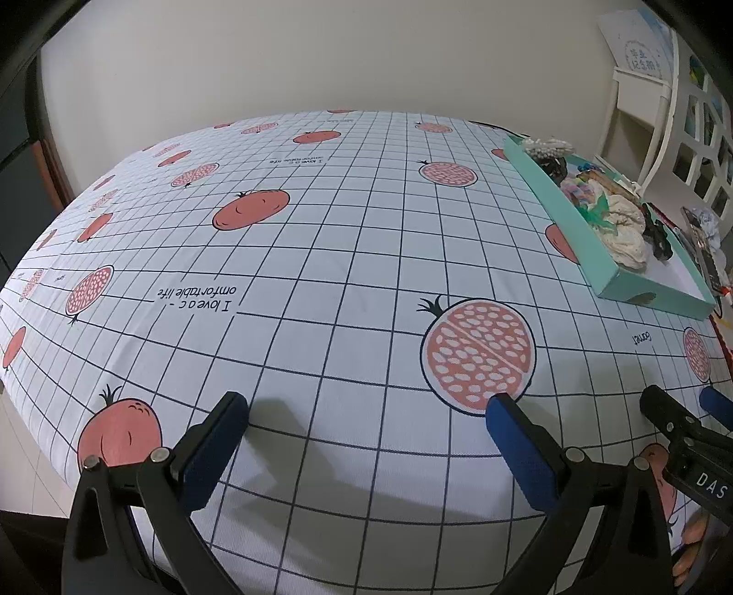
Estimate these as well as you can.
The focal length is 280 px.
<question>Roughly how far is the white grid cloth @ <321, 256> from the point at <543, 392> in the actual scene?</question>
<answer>around 15.1 cm</answer>
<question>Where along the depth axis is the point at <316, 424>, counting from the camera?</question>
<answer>around 11.1 cm</answer>
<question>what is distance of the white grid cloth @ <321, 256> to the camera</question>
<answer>around 17.5 cm</answer>
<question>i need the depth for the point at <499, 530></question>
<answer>around 7.8 cm</answer>
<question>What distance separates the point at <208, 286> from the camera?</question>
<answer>around 16.2 cm</answer>
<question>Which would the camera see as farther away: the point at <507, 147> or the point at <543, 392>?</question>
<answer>the point at <507, 147></answer>
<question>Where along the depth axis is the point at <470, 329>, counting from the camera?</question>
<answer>around 14.0 cm</answer>
